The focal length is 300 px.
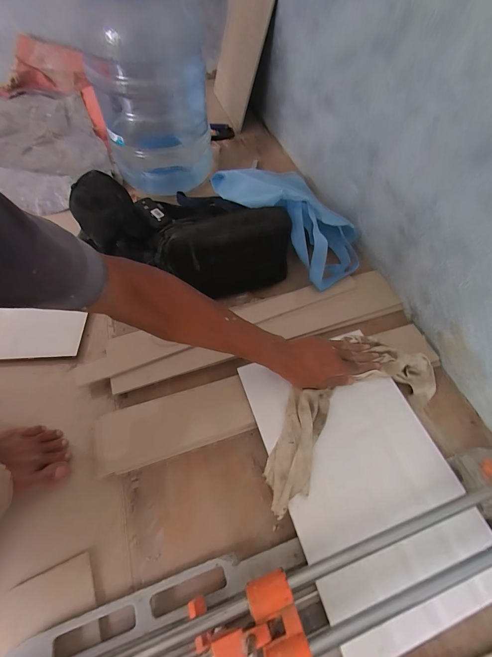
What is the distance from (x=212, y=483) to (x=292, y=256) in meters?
0.49

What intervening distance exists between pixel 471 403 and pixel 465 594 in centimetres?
28.7

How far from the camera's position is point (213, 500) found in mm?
458

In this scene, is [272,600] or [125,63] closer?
[272,600]

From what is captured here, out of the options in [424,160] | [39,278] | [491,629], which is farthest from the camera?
[424,160]

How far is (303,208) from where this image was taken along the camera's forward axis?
0.61 metres

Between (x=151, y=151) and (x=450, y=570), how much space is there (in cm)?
93.0

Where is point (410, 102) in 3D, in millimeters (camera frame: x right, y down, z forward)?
(286, -393, 521)

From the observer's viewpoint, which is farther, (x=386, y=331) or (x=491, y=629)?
(x=386, y=331)

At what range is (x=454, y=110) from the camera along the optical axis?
457 millimetres

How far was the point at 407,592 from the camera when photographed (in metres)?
0.33

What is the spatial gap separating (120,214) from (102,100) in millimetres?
270

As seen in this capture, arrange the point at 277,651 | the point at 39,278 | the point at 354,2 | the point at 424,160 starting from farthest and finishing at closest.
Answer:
the point at 354,2, the point at 424,160, the point at 277,651, the point at 39,278

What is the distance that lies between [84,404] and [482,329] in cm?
67.5

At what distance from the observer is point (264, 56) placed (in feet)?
3.43

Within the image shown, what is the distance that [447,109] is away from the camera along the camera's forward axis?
465 mm

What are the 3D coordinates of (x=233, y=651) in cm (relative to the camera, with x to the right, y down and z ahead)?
(-1.3, 32.9, 30.5)

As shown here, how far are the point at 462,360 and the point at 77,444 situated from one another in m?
0.68

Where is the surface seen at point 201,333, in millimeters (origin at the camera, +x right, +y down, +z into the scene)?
(-58, 7, 394)

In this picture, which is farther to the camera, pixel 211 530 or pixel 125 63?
pixel 125 63

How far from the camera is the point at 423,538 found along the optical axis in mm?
395

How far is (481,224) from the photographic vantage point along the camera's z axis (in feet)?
1.49

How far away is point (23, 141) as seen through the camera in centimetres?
96.6
